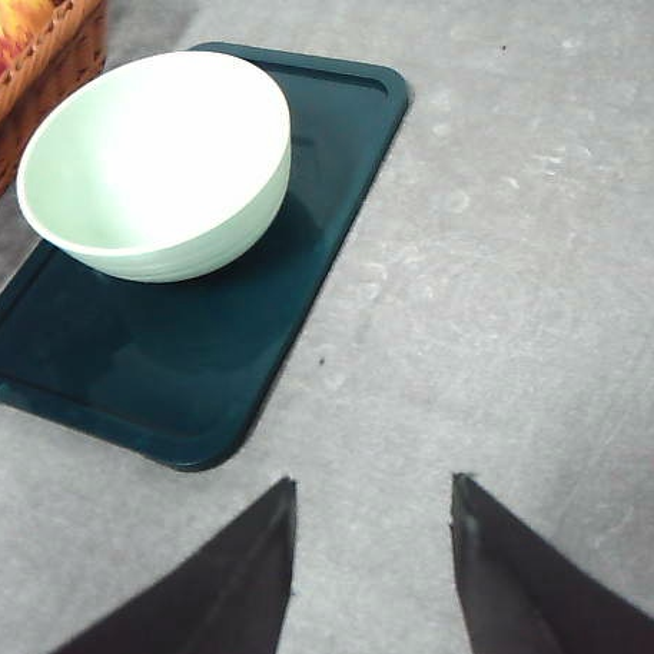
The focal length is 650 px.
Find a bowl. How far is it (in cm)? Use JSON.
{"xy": [153, 175], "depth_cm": 35.9}
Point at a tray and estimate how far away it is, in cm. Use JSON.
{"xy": [160, 371], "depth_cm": 31.7}
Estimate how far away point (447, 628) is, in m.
0.25
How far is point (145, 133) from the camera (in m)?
0.35
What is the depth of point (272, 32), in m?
0.45
